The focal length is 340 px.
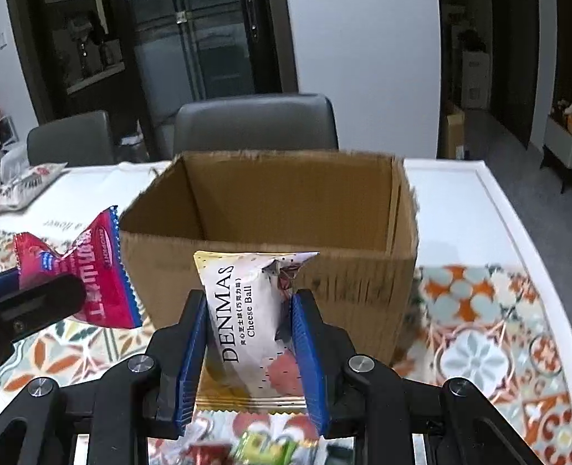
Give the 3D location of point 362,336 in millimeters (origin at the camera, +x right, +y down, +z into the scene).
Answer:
(60, 81, 253)

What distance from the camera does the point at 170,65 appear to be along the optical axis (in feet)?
4.671

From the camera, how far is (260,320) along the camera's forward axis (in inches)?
4.18

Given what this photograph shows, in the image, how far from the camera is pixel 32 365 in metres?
0.304

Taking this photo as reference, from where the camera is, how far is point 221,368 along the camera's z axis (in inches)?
4.31

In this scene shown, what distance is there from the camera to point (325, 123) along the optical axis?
671 millimetres

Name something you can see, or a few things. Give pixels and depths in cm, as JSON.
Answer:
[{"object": "open cardboard box", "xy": [346, 287], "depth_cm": 22.1}]

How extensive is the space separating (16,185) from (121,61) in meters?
2.860

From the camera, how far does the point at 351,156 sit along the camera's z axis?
319 millimetres

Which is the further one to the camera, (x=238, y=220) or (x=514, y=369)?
(x=238, y=220)

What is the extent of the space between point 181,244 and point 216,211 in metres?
0.167

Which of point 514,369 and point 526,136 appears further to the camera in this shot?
point 526,136

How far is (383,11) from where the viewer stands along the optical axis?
105.8cm

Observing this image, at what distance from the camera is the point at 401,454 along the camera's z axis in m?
0.053

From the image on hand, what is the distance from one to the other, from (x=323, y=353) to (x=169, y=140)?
5.921ft

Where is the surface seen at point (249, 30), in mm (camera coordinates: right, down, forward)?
(-136, -851, 1257)

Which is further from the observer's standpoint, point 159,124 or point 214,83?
point 159,124

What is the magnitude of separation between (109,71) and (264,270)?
2808mm
